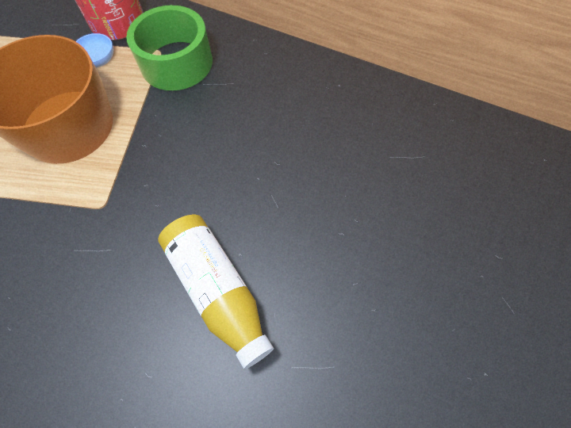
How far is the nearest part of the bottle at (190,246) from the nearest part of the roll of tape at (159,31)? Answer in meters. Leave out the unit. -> 0.19
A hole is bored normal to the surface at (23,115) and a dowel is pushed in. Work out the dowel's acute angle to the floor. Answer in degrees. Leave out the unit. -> 13
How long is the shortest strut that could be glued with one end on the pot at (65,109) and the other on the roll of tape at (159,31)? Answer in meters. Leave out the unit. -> 0.05
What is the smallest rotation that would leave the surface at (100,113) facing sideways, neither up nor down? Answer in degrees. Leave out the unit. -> 8
